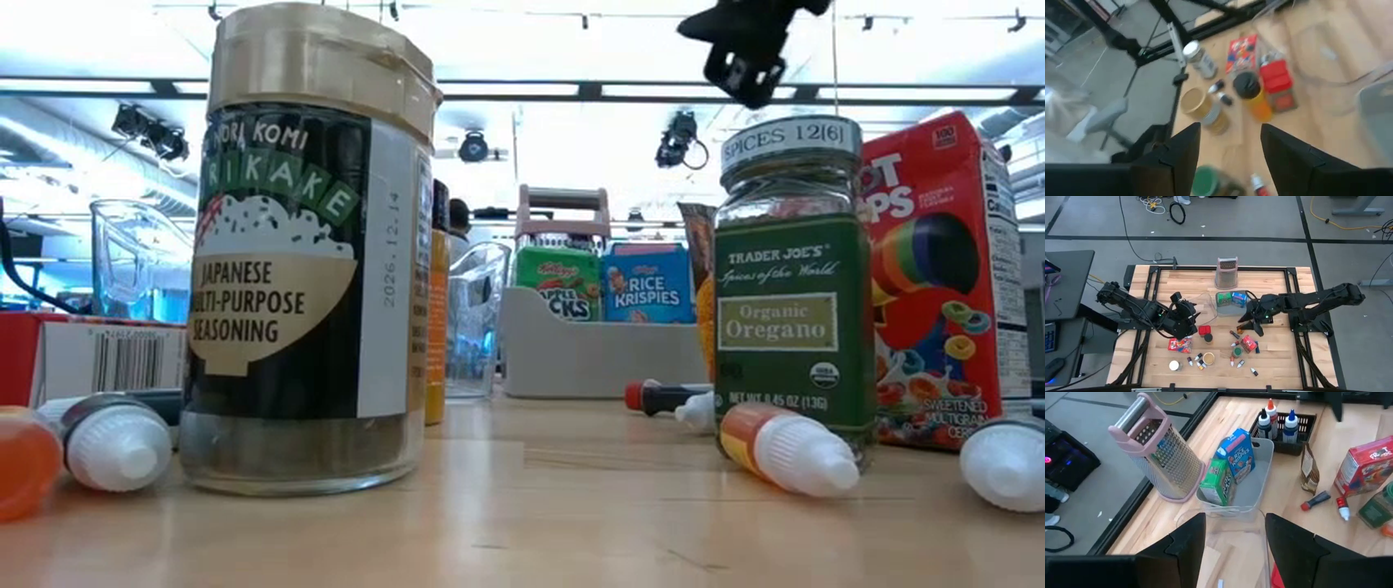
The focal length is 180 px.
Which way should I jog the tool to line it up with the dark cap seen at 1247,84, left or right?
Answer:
right
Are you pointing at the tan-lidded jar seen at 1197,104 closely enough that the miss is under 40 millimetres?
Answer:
No
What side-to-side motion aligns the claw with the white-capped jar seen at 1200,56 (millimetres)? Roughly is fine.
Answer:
56 left
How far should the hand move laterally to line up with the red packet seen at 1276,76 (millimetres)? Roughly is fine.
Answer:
91 right
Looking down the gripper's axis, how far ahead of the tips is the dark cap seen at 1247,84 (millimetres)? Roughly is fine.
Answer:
182
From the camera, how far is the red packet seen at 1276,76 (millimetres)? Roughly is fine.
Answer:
306
